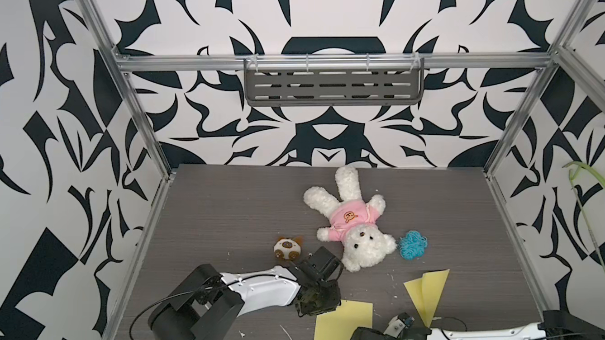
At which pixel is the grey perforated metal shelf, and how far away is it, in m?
(306, 80), 0.955 m
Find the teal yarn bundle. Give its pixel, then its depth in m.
(412, 246), 1.000 m
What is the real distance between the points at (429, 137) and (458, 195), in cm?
23.2
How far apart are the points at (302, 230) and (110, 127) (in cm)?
60.7
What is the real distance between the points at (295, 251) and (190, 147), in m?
0.547
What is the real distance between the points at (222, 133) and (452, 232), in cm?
80.2
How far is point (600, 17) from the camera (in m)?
0.809
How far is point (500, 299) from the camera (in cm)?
92.8
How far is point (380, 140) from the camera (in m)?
1.176
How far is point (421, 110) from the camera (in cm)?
109.5
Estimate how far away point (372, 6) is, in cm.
85.4
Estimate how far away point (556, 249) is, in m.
0.949
